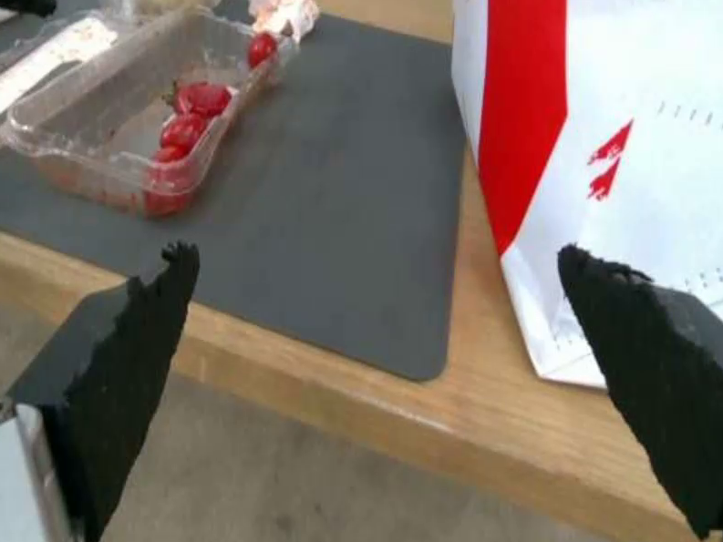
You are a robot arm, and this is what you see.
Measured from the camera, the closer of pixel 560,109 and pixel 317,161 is pixel 560,109.
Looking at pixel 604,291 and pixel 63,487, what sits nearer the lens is pixel 63,487.
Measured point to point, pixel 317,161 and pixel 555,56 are 17 centimetres apart.
